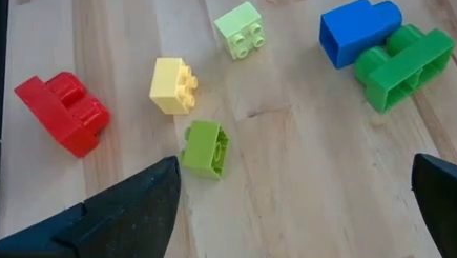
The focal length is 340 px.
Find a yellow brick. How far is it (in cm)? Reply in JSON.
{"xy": [174, 81], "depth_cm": 24.3}
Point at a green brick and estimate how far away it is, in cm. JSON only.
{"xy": [207, 141], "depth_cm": 22.3}
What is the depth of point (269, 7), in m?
0.300
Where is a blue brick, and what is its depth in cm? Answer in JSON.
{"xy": [359, 24], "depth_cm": 24.8}
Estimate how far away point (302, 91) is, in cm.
26.6
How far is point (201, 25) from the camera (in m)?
0.299
